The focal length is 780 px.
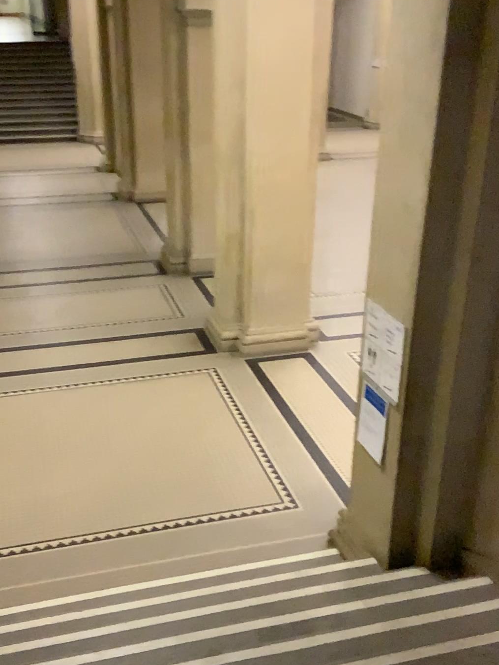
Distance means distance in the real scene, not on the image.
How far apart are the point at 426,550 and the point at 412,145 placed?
2.12 meters

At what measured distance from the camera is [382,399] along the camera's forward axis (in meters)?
4.16

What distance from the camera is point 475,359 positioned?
12.5ft

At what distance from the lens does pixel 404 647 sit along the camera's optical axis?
316cm

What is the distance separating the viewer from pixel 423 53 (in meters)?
3.55

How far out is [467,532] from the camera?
4108mm

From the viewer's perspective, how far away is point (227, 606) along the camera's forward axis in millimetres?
3947

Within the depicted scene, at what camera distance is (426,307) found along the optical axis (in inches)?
150

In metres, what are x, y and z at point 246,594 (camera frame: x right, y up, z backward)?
(-0.02, -1.40, -4.11)

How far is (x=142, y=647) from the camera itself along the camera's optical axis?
3.46m

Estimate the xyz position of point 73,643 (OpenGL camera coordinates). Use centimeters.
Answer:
(-84, -147, -363)

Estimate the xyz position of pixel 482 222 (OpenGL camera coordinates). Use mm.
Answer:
(1046, 492, -3560)

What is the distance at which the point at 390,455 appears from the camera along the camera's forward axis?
13.8 ft
